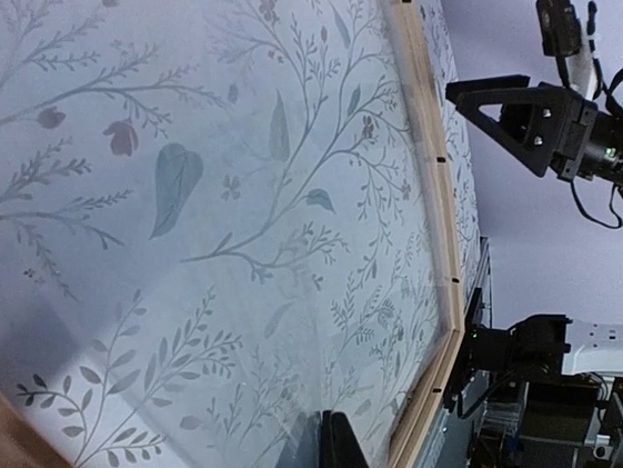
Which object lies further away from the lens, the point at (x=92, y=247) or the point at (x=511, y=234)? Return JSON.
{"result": "point at (x=511, y=234)"}

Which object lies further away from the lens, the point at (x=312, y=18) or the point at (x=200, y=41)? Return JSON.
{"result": "point at (x=312, y=18)"}

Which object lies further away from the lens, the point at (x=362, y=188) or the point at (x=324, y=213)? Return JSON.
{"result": "point at (x=362, y=188)"}

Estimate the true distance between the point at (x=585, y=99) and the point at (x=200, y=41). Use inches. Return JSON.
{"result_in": 9.8}

